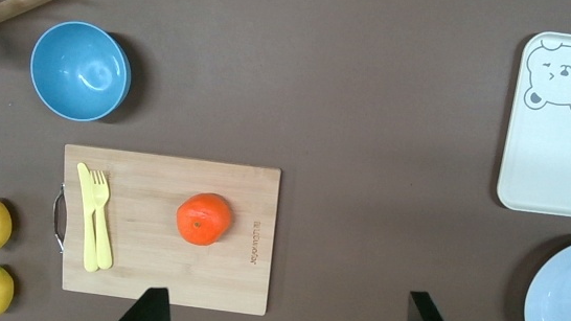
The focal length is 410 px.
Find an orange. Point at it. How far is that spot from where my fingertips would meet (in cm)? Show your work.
Where the fingertips would meet: at (289, 313), depth ≈ 16.4 cm
Orange: at (203, 215), depth ≈ 56.2 cm
Ahead = object depth - fingertip depth = 56.2 - 16.4 = 39.8 cm
Right of the fingertips ≈ -14.4 cm
Down from the fingertips ≈ 1.5 cm
Total distance = √(ahead² + right² + down²) = √(39.8² + (-14.4)² + 1.5²) = 42.4 cm
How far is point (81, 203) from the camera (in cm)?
62.0
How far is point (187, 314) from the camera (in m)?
0.655
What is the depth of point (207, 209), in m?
0.565
